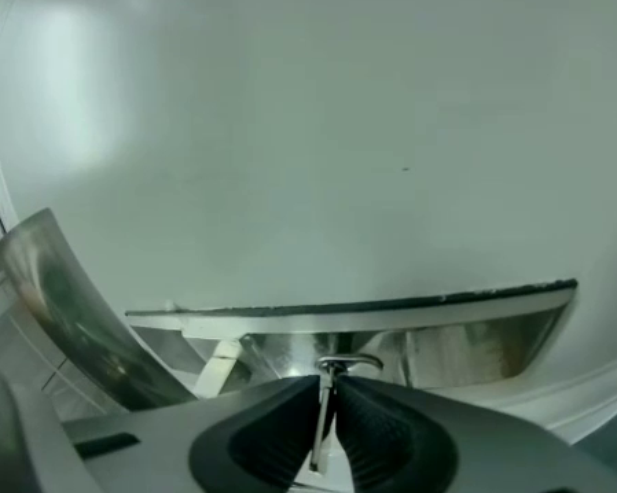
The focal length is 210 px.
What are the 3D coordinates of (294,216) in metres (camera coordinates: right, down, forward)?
(-0.005, -0.012, 0.079)

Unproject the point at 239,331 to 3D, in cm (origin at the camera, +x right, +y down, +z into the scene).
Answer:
(-3.8, 4.5, 10.3)

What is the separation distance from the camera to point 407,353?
0.282 feet

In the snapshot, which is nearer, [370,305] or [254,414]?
[254,414]

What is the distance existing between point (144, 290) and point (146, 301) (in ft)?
0.042

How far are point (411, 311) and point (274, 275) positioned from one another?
0.065 meters

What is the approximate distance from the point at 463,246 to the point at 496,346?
63mm

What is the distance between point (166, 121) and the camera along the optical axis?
7.3 cm

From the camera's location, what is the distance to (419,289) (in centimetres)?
8.0

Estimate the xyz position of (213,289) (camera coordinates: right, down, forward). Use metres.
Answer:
(-0.053, 0.023, 0.110)

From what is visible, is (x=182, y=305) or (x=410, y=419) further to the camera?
(x=182, y=305)

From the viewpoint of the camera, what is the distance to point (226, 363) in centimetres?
10.8

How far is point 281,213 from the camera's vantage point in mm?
80

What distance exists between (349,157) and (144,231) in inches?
4.42

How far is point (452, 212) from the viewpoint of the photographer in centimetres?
6.4

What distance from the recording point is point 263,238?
0.087 metres

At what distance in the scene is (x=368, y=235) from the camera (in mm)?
76

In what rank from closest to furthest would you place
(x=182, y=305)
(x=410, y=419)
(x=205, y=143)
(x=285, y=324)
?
(x=410, y=419) < (x=205, y=143) < (x=285, y=324) < (x=182, y=305)

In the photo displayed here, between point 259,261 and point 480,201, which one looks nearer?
point 480,201

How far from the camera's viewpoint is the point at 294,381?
0.089m

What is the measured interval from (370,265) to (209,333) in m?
0.097

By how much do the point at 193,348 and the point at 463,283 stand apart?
16.4 cm

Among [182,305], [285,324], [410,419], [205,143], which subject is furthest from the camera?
[182,305]
